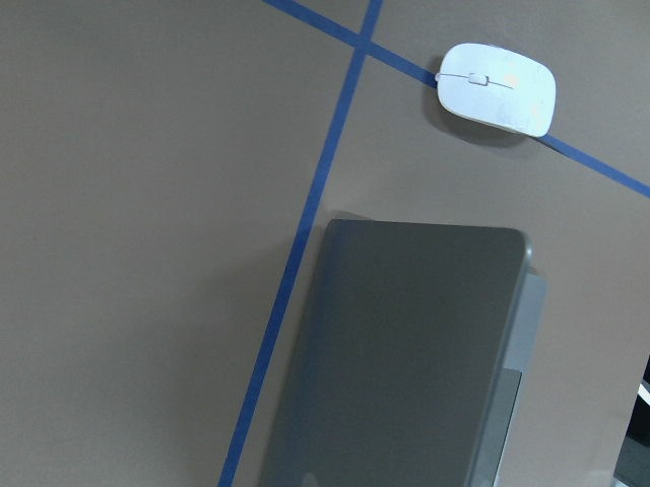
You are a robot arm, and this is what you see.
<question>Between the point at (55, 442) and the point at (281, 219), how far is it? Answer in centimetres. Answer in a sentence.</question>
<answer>As the crow flies, the point at (281, 219) to the point at (55, 442) is 20.0 centimetres.</answer>
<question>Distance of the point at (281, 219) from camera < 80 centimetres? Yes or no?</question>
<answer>yes</answer>
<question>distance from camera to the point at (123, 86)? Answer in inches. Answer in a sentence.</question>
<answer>The z-distance from the camera to the point at (123, 86) is 11.3 inches.</answer>
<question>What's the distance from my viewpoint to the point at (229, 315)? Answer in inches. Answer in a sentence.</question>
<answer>The camera is separated from the point at (229, 315) by 12.6 inches.</answer>
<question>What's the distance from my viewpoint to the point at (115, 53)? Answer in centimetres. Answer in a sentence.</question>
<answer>Measured from the camera, the point at (115, 53) is 28.3 centimetres away.</answer>
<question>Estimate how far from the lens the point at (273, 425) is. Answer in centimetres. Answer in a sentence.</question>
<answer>From the lens, the point at (273, 425) is about 33.8 centimetres away.</answer>
